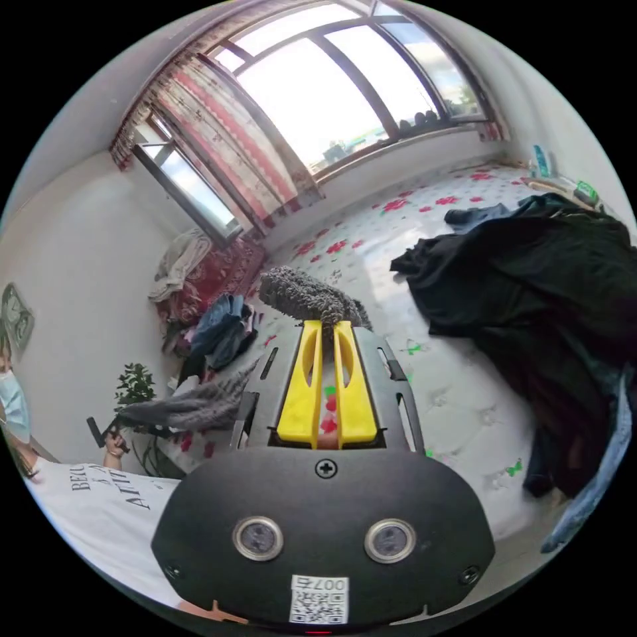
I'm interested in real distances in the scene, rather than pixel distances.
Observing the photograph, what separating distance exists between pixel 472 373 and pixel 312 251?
1.444 metres

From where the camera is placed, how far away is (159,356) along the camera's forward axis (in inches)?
54.84

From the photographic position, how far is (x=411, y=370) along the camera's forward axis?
0.497 meters

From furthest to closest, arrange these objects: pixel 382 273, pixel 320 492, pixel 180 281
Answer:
pixel 180 281
pixel 382 273
pixel 320 492

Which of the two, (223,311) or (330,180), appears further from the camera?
(330,180)

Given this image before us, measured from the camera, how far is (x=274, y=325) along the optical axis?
42.86 inches

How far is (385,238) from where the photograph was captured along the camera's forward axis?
1.032 meters

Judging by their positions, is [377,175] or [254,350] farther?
[377,175]

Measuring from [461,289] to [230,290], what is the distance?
176.8 centimetres

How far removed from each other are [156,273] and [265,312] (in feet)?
4.895

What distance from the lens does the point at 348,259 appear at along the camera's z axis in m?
1.111

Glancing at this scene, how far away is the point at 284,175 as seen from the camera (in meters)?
1.448

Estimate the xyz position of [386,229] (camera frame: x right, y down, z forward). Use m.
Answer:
(0.446, -0.647, 1.101)

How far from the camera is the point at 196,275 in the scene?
1439 mm

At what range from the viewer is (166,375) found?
139.7 cm

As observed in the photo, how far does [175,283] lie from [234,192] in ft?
3.662

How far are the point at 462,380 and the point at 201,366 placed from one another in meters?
1.591

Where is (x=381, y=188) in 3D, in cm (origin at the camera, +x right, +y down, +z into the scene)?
(61.8, -138.5, 151.4)

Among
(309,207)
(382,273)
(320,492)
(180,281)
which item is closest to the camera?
(320,492)

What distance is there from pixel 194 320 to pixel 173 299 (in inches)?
12.31

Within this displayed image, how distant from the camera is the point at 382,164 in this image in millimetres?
1322

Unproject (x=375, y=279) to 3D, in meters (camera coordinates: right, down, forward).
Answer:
(0.266, -0.222, 0.842)
